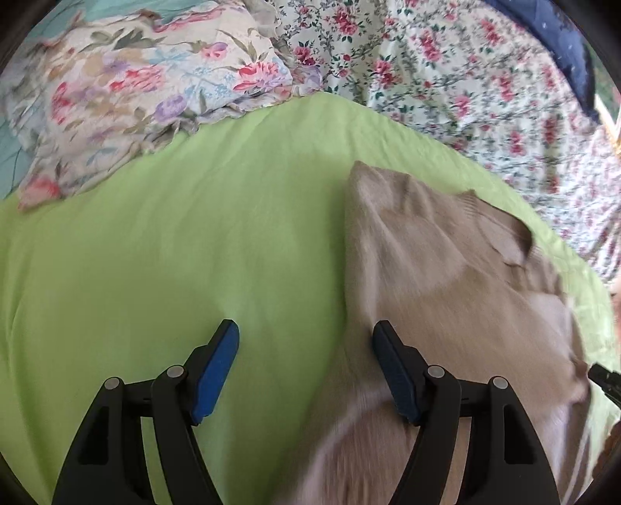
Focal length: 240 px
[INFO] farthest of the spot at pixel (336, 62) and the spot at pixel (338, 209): The spot at pixel (336, 62).
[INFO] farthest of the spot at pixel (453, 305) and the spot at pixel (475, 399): The spot at pixel (453, 305).
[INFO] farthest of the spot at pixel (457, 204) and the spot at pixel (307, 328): The spot at pixel (457, 204).
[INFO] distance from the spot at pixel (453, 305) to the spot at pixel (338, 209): 12 centimetres.
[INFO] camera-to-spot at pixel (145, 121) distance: 17 centimetres.
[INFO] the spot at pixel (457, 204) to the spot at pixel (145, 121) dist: 35 centimetres.
